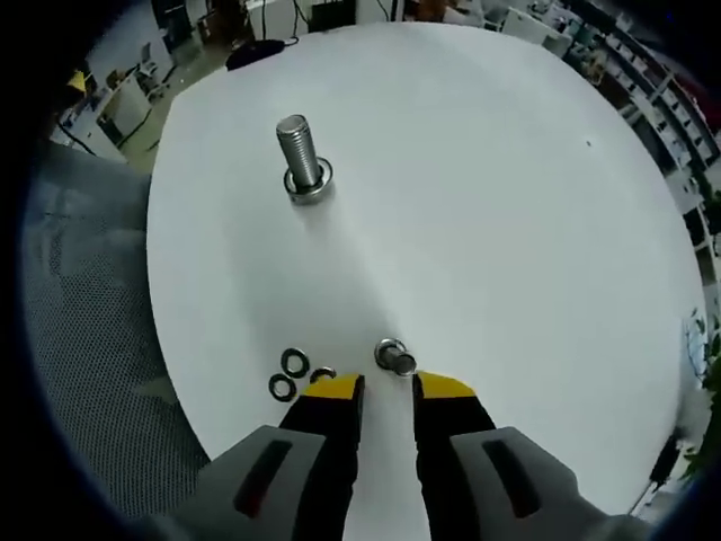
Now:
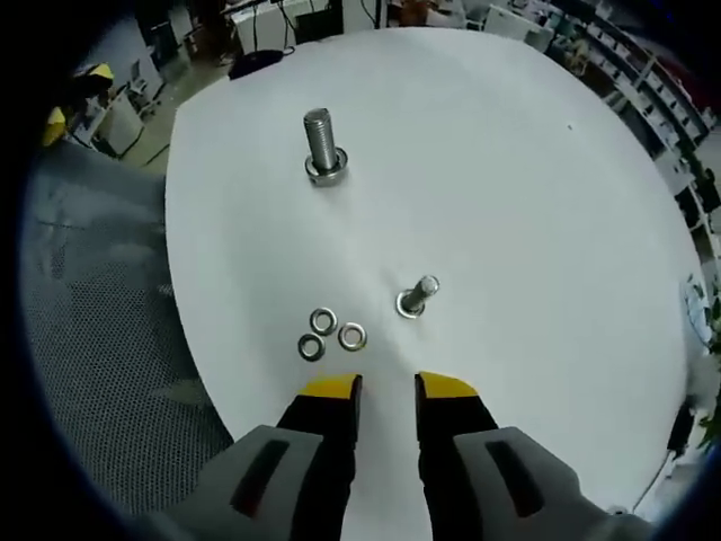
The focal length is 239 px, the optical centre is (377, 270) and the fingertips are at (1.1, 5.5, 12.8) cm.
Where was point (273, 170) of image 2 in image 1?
[253, 180]
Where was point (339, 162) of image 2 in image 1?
[323, 177]
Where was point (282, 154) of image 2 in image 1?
[268, 159]
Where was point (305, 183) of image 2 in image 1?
[285, 199]
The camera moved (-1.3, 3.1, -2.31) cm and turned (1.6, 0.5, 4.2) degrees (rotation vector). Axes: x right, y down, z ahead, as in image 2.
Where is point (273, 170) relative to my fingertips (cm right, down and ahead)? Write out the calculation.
Match in image 1: (253, 180)
Lens distortion: too large to triangulate
Depth by eye ≈ 20.2 cm
Right of the camera ≈ -10.2 cm
Down from the camera ≈ -9.7 cm
From the fingertips = (right, down, depth) − fingertips = (-10.2, -9.7, 20.2) − (1.1, 5.5, 12.8) = (-11.3, -15.2, 7.4) cm
Would closing now pinch that exact spot? no
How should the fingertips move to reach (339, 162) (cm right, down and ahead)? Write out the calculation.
Match in image 1: (323, 177)
Lens distortion: too large to triangulate
Depth by eye ≈ 18.3 cm
Right of the camera ≈ -3.2 cm
Down from the camera ≈ -9.0 cm
From the fingertips = (right, down, depth) − fingertips = (-3.2, -9.0, 18.3) − (1.1, 5.5, 12.8) = (-4.3, -14.5, 5.5) cm
Would closing now pinch that exact spot? no
